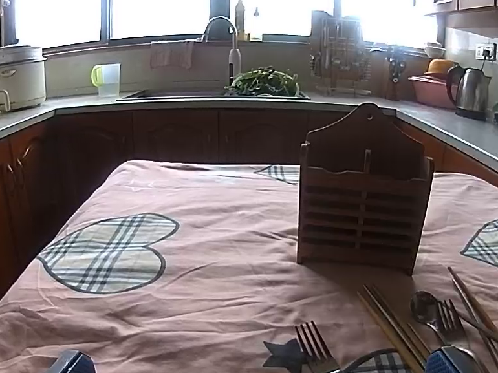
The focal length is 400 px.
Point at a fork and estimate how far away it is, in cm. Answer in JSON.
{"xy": [321, 361], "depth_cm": 31.9}
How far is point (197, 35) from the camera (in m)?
2.04
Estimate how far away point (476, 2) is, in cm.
118.3
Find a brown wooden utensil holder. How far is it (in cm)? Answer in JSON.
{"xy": [365, 181], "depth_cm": 41.8}
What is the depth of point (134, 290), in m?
0.40
